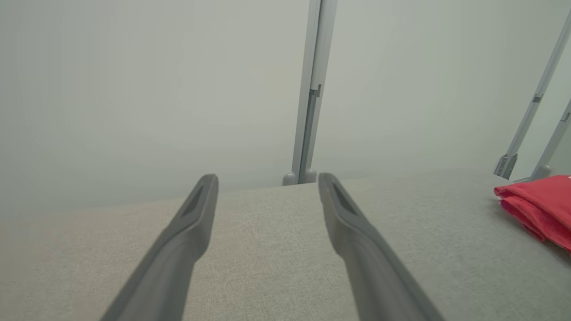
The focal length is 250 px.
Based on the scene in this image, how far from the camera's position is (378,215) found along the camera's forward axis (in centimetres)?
38.8

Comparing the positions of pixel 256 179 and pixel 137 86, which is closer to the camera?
pixel 137 86

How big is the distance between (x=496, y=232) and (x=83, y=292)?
53.1 cm

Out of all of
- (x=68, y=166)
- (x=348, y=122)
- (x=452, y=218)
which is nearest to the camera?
(x=452, y=218)

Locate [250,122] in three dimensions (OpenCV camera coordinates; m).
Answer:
(-0.094, -0.104, 0.672)

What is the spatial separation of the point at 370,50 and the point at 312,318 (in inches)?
27.63

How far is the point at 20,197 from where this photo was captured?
530mm

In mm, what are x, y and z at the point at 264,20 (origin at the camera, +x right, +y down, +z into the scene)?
(-49, -329, 585)

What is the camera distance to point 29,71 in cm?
45.3

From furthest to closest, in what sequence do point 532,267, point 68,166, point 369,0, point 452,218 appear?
point 369,0 → point 68,166 → point 452,218 → point 532,267

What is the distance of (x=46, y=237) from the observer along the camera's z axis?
298 mm

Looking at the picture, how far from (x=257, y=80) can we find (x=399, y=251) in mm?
498

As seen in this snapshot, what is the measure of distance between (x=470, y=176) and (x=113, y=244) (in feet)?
2.309

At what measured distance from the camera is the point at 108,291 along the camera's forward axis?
233 mm

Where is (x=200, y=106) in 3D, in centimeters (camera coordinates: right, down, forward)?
(-20.9, -13.4, 60.8)

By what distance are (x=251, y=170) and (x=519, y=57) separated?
103.9cm

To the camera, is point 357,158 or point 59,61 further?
point 357,158

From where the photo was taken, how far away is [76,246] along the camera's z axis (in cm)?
28.6

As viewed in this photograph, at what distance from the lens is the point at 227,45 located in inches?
22.68

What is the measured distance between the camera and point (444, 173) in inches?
23.43

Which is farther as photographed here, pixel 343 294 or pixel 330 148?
pixel 330 148

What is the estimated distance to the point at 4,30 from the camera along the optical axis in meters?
0.414

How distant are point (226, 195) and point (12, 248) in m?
0.282
